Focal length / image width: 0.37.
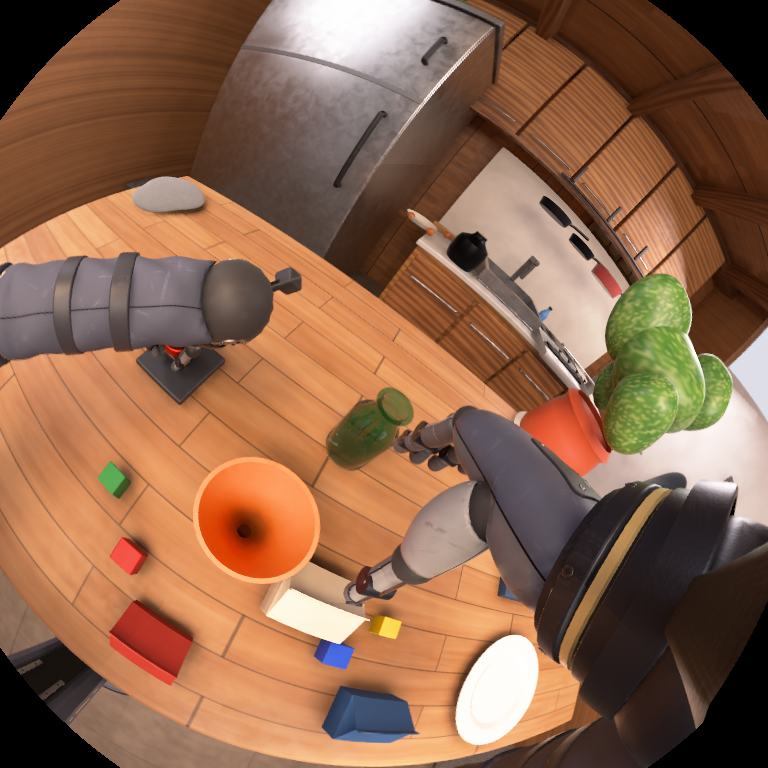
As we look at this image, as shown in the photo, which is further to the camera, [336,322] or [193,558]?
[336,322]

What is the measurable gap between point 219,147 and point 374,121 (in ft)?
3.453

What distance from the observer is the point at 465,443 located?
0.371ft

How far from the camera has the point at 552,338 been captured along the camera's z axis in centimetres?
197.4

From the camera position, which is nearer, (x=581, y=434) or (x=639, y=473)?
(x=581, y=434)

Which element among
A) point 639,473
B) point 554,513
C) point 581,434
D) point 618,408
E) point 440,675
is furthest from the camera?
point 639,473

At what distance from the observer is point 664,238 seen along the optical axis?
1.183 m

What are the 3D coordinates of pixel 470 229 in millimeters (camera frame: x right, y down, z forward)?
(719, -1284, 2015)

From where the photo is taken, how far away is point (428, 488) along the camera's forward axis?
492 mm

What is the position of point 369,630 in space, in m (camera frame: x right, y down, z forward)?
(-0.020, 0.343, 0.284)

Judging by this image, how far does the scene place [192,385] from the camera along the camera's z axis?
1.126 feet

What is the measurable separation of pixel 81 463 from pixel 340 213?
56.71 inches

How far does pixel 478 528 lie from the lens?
0.083 m

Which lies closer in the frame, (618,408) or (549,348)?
(618,408)

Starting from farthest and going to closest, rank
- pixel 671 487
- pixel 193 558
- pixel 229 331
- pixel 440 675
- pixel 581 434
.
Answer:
pixel 671 487, pixel 581 434, pixel 440 675, pixel 193 558, pixel 229 331

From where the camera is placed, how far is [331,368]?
0.529 meters

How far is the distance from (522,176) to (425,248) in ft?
3.793

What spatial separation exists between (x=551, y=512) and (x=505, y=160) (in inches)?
97.67

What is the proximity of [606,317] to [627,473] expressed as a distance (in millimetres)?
1420

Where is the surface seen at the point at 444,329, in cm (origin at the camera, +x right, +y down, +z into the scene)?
(41.1, -37.0, 185.4)

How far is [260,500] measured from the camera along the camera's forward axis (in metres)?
0.267

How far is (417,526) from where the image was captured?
0.098 meters

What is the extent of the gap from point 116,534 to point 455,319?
74.03 inches
